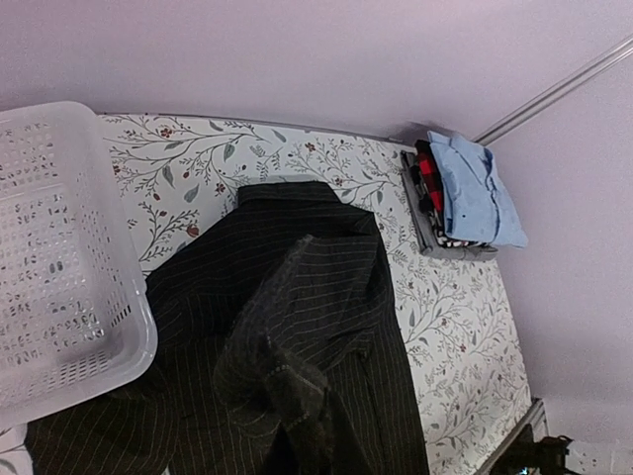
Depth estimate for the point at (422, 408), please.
That's 48cm.
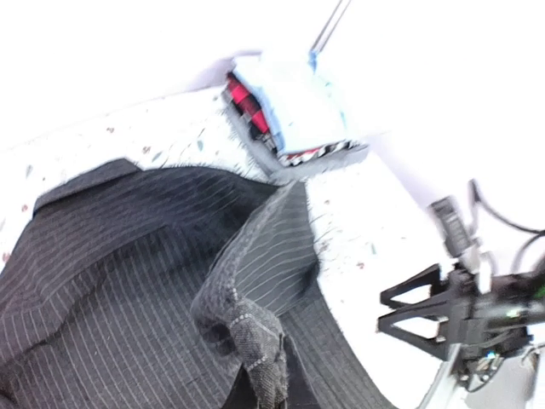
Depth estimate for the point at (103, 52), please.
That's 34cm.
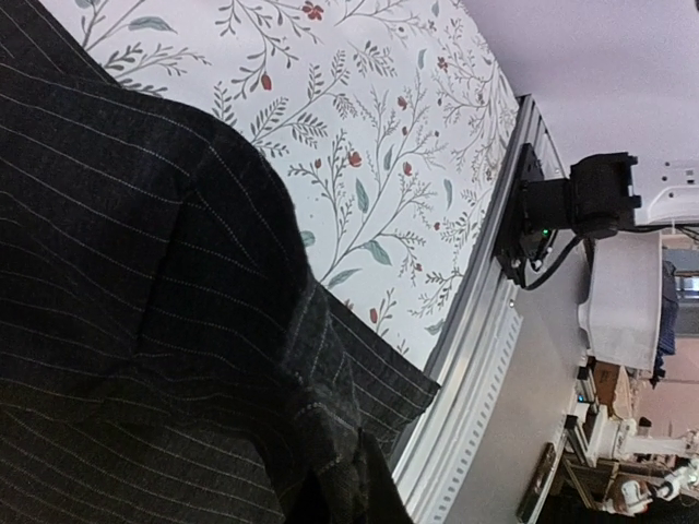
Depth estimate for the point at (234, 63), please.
That's 19cm.
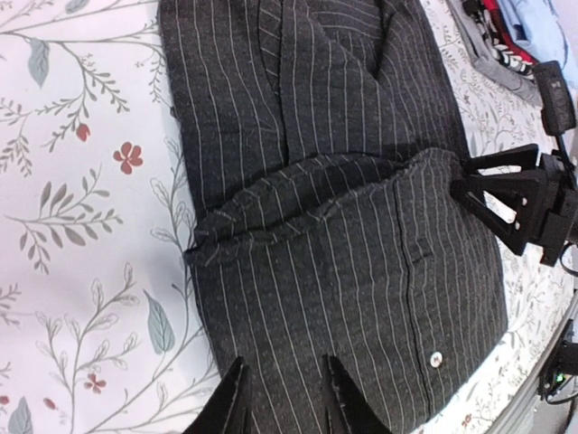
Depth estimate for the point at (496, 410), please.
That's 28cm.
